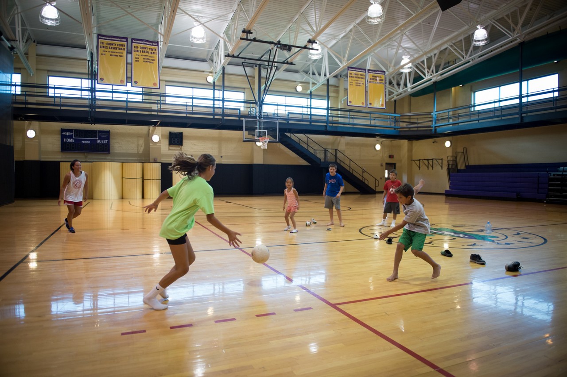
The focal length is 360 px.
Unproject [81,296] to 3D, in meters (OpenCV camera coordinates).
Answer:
(-2.27, 1.22, 4.00)

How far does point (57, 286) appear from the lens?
4.37m

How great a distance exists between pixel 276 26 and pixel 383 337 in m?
17.0

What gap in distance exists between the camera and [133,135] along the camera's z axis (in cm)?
2106

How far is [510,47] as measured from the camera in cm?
1784

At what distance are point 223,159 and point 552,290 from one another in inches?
794

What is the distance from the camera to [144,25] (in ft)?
57.6

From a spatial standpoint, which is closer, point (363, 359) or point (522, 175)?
point (363, 359)

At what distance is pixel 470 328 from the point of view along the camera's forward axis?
321cm

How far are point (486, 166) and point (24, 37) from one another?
1027 inches

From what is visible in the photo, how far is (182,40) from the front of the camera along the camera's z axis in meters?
19.4

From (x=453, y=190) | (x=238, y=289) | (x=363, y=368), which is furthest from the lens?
(x=453, y=190)

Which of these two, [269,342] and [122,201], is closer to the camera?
[269,342]

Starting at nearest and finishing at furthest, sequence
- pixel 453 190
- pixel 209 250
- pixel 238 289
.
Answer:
pixel 238 289 → pixel 209 250 → pixel 453 190

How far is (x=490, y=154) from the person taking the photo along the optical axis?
2150 cm

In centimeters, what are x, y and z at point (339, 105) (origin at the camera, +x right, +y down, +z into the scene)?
(395, -584, 2488)

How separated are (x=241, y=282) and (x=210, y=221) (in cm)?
159

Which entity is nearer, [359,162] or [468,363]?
[468,363]

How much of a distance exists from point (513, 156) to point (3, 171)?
24.7m

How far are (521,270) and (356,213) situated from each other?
7918mm

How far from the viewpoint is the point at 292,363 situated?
261 centimetres

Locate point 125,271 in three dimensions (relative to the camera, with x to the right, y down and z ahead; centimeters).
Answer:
(-224, 118, 504)

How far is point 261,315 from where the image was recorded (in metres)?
3.52
